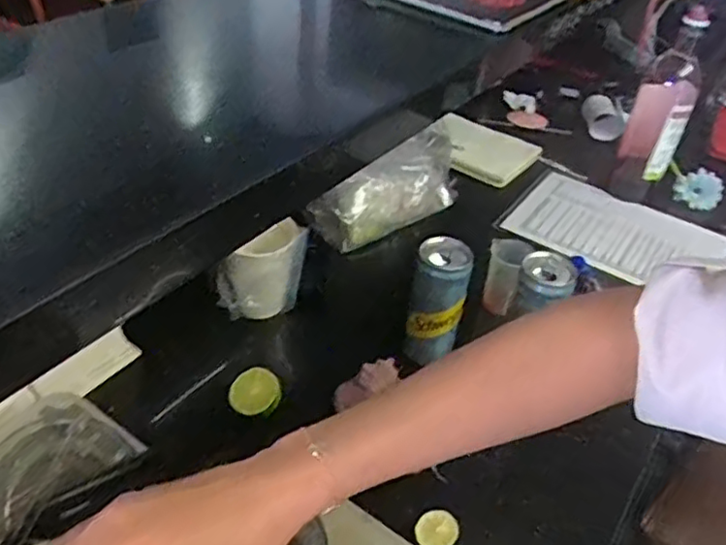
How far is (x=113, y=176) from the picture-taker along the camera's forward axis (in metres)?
2.49

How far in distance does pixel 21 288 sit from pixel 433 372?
254.6 cm

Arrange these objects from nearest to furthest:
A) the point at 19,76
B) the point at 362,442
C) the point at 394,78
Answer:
the point at 362,442 → the point at 394,78 → the point at 19,76

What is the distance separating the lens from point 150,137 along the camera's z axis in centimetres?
245.3

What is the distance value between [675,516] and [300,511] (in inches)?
36.49

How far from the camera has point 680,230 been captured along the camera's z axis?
38.29 inches

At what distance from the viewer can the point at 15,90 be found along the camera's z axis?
2.17 meters

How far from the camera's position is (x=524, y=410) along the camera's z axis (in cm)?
35.3

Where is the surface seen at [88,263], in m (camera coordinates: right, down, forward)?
(-1.130, -0.038, 2.610)

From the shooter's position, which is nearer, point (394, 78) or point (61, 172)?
point (394, 78)

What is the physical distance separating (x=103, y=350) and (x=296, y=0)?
7.746ft

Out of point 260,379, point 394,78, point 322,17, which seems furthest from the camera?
point 322,17

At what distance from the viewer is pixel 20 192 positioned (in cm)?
236.0

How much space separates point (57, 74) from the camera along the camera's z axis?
219.3cm

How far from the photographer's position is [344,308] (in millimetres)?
822

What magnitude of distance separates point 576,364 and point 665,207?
757 millimetres

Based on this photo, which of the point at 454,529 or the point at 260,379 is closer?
the point at 454,529

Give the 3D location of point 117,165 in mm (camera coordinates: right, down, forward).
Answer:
(-969, -423, 2502)

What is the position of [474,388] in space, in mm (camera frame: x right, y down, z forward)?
(62, 64, 350)

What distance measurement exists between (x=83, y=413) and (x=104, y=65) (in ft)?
6.57

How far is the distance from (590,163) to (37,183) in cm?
205.3

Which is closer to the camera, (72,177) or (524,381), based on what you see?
(524,381)

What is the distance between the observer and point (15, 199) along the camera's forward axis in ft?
7.77
